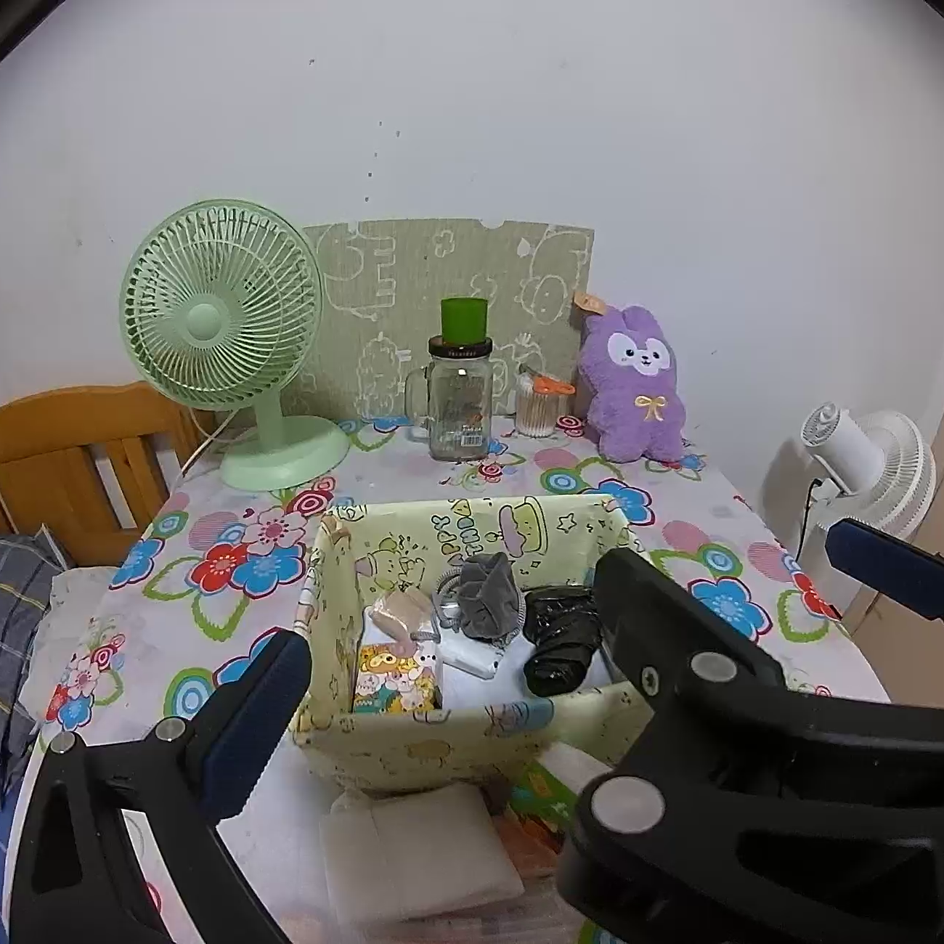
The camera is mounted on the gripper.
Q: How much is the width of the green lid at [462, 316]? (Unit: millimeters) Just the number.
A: 48
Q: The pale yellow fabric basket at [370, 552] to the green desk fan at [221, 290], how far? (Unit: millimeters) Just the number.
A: 268
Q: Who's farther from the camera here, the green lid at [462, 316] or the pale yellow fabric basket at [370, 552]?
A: green lid
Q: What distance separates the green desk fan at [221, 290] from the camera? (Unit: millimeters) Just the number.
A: 301
